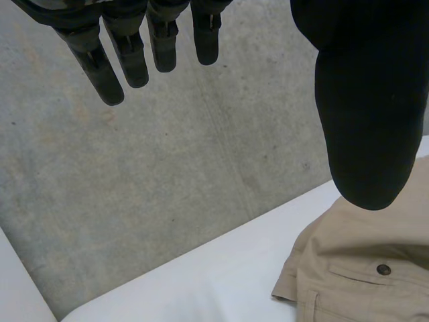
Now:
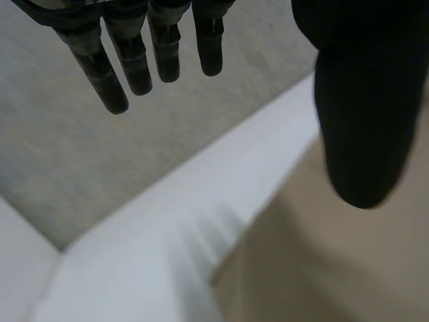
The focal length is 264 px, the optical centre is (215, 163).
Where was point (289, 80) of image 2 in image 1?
[277, 200]
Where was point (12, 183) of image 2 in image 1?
[36, 256]
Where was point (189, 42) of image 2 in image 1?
[197, 165]
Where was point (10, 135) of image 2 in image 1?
[45, 219]
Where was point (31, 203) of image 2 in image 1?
[45, 274]
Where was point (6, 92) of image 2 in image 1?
[52, 188]
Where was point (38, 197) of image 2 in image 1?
[52, 270]
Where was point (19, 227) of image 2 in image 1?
[31, 296]
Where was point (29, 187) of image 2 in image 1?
[48, 261]
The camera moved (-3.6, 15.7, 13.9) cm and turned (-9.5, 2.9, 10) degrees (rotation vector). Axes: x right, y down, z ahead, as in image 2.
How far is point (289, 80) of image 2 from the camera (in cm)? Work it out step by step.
Match in image 1: (277, 200)
Lens distortion: small
With the camera's turn undone = (277, 200) rotated by (9.5, -2.9, -10) degrees = (264, 146)
Shift in y = 146 - 80 = 66 px
Pixels from centre = 146 - 163 = -17 px
Depth = (focal length * move down - pixels from centre * move ahead) / shift = (264 * 15.7 - (-17) * 13.9) / 66 = (4144.8 - (-236.3)) / 66 = 4381.1 / 66 = 66.4 cm
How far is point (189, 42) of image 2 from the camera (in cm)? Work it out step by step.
Match in image 1: (197, 165)
Lens distortion: small
With the camera's turn undone = (197, 165) rotated by (9.5, -2.9, -10) degrees = (180, 125)
Shift in y = 125 - 42 = 83 px
Pixels from centre = 125 - 163 = -38 px
Depth = (focal length * move down - pixels from centre * move ahead) / shift = (264 * 15.7 - (-38) * 13.9) / 83 = (4144.8 - (-528.2)) / 83 = 4673 / 83 = 56.3 cm
